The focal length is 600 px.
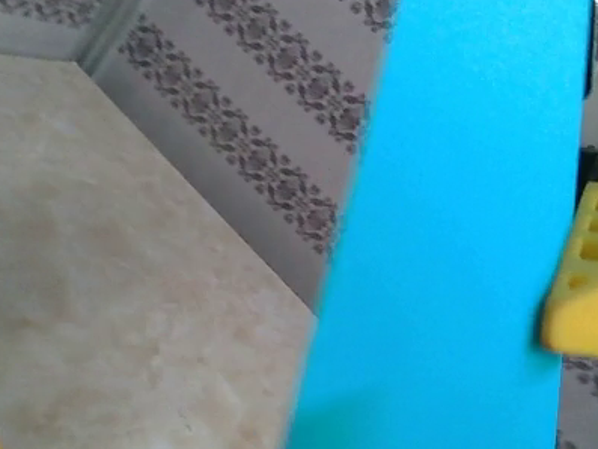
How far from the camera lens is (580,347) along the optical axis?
0.535 ft

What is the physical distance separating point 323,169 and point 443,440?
68.1 centimetres

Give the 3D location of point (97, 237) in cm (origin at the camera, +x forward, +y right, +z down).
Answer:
(58.3, -19.9, 1.3)

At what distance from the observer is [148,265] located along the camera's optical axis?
23.87 inches

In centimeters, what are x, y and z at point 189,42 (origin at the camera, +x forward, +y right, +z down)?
(85.4, -15.7, -25.9)

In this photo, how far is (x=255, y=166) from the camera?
845mm

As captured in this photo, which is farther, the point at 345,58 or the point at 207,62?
the point at 207,62

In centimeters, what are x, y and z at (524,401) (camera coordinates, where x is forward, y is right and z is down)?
(16.2, 6.2, 4.9)

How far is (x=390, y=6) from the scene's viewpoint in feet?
2.467

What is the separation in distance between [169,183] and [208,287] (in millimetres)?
185

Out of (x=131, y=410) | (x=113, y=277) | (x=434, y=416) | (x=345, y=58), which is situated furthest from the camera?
(x=345, y=58)

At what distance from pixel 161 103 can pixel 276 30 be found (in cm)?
20.4

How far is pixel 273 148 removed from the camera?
0.833m

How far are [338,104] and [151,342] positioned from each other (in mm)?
419

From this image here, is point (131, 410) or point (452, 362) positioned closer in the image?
point (452, 362)

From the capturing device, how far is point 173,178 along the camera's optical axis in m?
0.792

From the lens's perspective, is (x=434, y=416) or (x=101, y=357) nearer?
(x=434, y=416)

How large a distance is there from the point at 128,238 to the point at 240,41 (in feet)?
1.156

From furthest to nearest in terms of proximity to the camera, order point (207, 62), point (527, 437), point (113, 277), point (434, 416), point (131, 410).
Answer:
point (207, 62), point (113, 277), point (131, 410), point (527, 437), point (434, 416)

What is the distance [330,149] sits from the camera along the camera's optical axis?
2.644ft

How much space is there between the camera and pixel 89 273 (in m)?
0.537

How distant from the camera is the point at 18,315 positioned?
0.446 meters

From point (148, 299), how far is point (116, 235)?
0.274 ft
